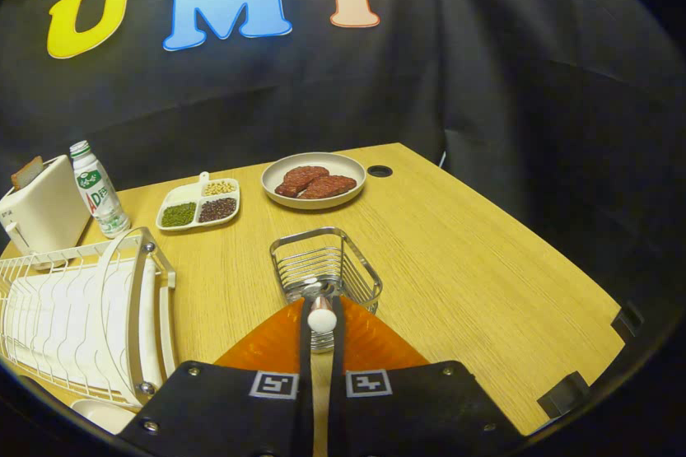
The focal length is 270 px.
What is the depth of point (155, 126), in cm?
55.8
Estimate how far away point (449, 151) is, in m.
0.831
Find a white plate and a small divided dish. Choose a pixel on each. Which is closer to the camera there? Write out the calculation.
White plate: at (332, 161), depth ≈ 52.7 cm
Small divided dish: at (189, 194), depth ≈ 45.9 cm
Depths: 45.9 < 52.7
Answer: small divided dish
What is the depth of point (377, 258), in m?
0.302
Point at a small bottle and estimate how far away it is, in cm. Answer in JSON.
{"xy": [101, 190], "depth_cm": 31.2}
